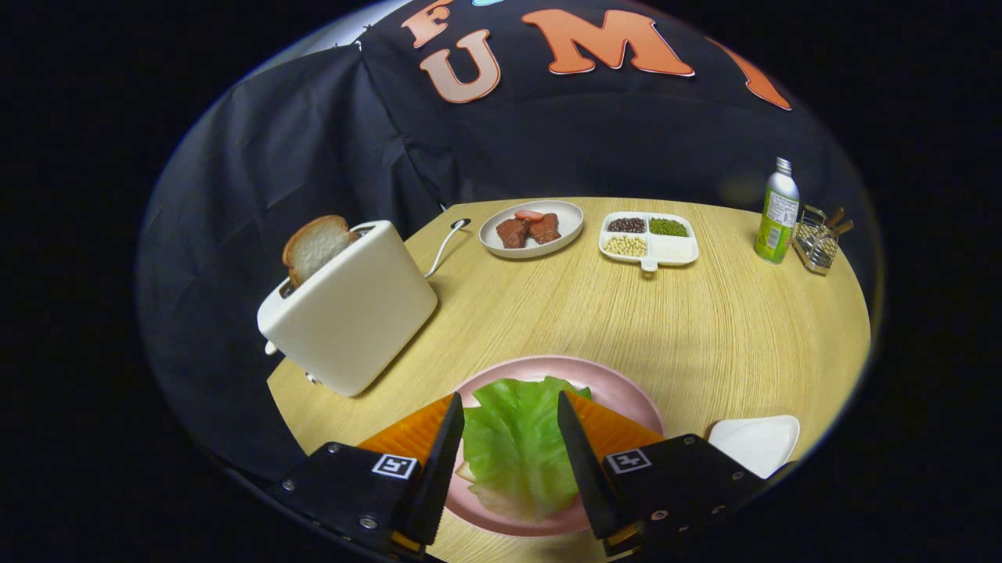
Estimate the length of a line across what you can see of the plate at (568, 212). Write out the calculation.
Real size ≈ 20.4 cm
Opposite edges: (481, 241), (583, 216)
Apparent size = sqrt((583 - 481)^2 + (241 - 216)^2) = 105 px
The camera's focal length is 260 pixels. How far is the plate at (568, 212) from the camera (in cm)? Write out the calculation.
Distance from the camera = focal length * real size / apparent size = 260 * 20.4 / 105 = 50.5 cm
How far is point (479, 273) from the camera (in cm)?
42.7
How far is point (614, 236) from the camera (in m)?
0.374
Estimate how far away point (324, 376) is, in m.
0.233
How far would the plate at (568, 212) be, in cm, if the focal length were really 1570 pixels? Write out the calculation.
Distance from the camera = focal length * real size / apparent size = 1570 * 20.4 / 105 = 305.0 cm
